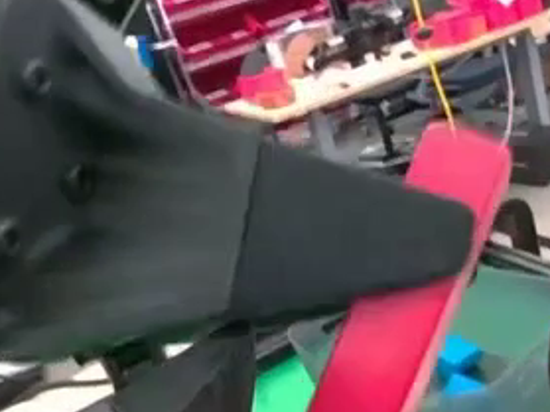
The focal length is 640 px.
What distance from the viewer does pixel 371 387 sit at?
0.102 m

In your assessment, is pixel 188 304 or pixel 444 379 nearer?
pixel 188 304

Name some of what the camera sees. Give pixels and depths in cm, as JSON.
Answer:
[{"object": "red bar", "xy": [383, 369], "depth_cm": 10.2}]

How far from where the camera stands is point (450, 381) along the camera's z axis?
482 millimetres

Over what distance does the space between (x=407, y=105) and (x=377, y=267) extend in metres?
3.801

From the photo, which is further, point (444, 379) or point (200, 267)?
point (444, 379)

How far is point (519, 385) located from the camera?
0.381 m

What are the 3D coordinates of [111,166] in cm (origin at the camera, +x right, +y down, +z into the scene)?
(-2.5, -0.6, 10.2)

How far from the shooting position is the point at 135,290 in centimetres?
10.2

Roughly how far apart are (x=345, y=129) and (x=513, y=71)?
3.840 feet

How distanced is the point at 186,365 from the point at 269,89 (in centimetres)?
277.8

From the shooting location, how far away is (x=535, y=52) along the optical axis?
311.0 cm

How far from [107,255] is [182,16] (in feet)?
14.350

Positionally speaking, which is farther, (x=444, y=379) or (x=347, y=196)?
(x=444, y=379)

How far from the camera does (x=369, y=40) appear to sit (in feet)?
9.122

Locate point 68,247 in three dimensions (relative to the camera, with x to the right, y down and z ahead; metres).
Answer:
(-0.032, 0.007, 0.102)

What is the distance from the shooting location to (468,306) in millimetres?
516

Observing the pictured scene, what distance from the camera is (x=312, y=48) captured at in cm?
277.2
